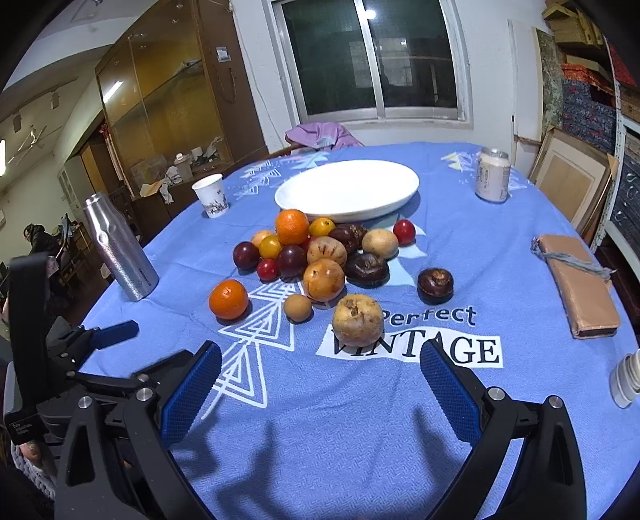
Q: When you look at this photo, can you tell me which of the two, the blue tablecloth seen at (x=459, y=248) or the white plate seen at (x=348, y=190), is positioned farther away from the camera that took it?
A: The white plate.
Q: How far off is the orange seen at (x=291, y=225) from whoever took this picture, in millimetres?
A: 288 millimetres.
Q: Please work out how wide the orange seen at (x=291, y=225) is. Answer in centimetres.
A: 4.1 centimetres.
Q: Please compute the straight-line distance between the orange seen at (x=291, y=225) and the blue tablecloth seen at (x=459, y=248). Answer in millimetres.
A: 214 millimetres.
